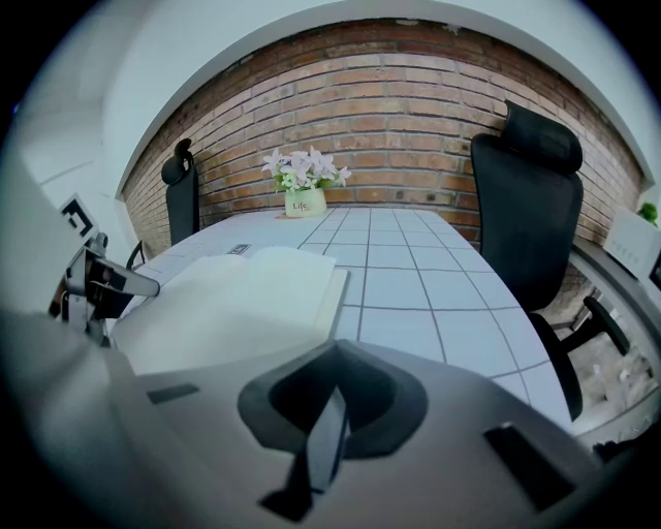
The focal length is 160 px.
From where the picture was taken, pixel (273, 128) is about 45.6 cm away.
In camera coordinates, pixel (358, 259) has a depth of 21.9 cm.
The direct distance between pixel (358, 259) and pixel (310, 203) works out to 28.3 cm.
